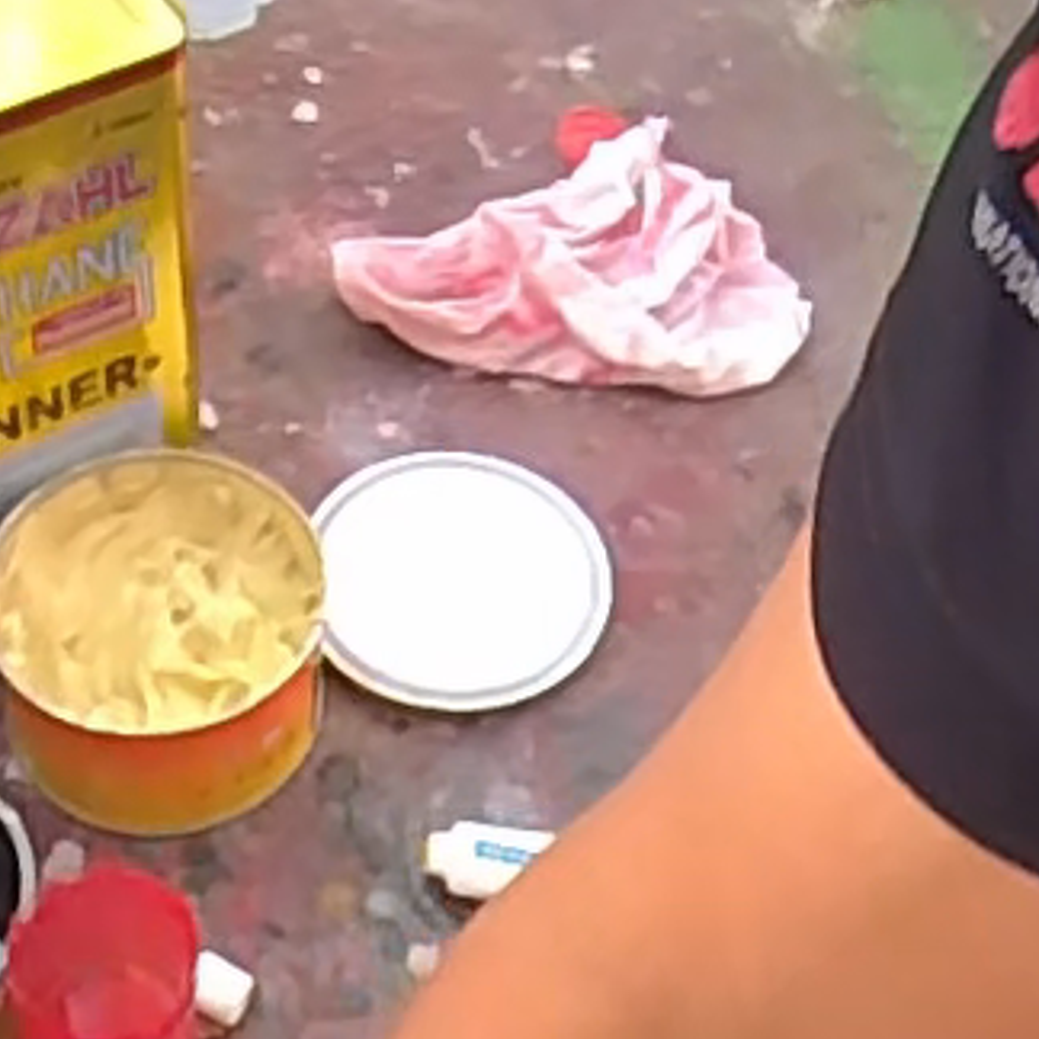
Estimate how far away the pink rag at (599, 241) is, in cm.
83.0
